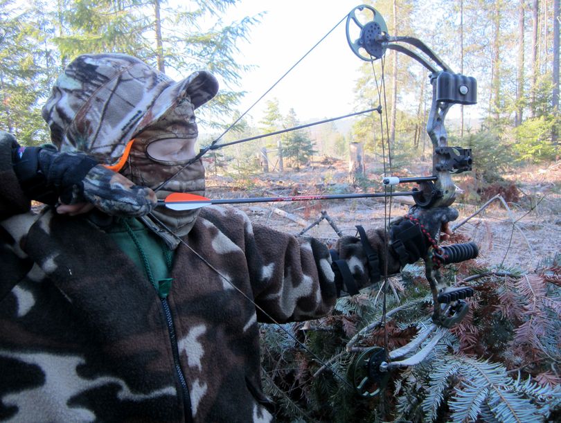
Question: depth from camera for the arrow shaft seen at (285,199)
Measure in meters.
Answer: I'd estimate 0.855 m.

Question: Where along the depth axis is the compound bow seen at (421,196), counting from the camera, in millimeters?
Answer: Close to 980 mm.

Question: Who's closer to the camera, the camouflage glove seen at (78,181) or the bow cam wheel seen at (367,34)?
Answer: the camouflage glove

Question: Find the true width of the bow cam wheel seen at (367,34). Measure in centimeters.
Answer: Somewhere near 8.4 cm.

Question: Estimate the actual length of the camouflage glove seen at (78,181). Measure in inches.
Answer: Approximately 8.8 in.

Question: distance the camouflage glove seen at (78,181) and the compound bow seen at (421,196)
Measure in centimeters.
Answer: Around 67.2 cm.

